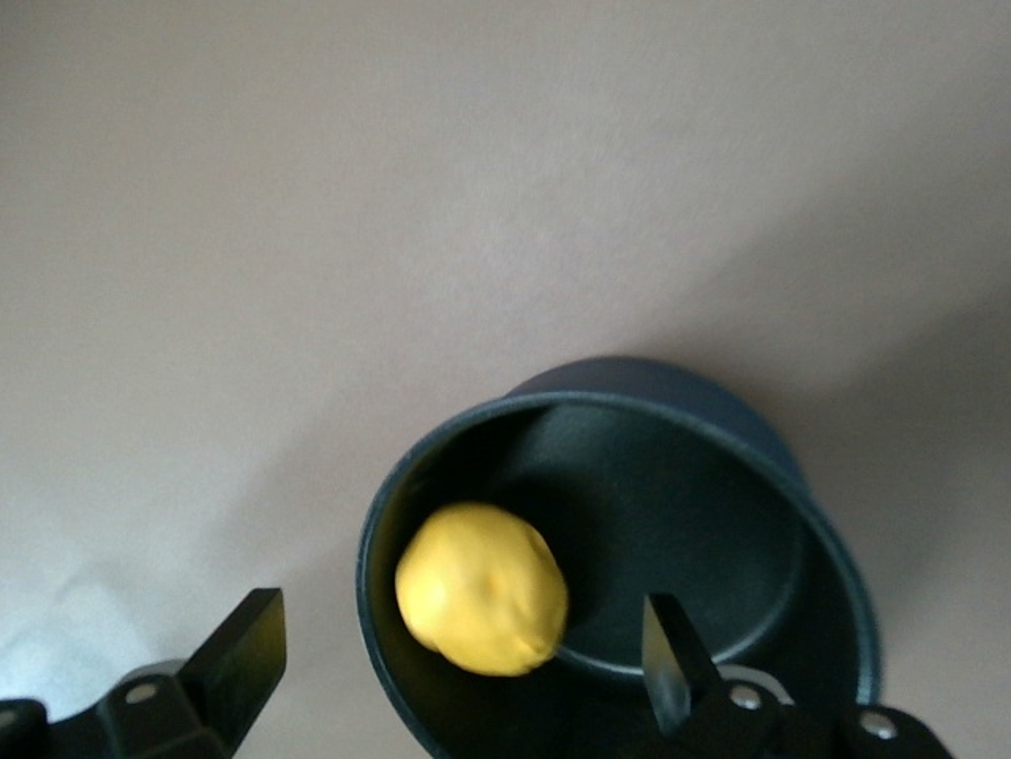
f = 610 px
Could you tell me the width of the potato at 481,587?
2.8 inches

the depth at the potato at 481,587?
8.9 inches

